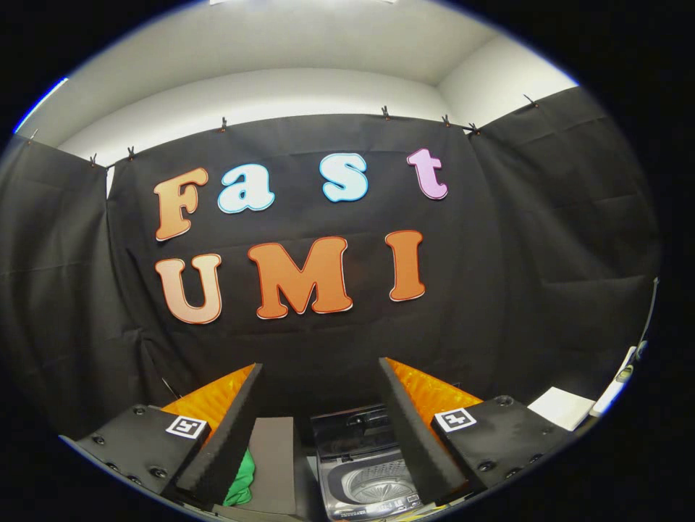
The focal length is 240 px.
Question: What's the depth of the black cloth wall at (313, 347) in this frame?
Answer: 92.2 cm

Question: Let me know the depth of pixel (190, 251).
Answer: 85.7 cm

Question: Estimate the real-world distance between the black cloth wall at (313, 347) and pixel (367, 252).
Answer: 50.3 cm

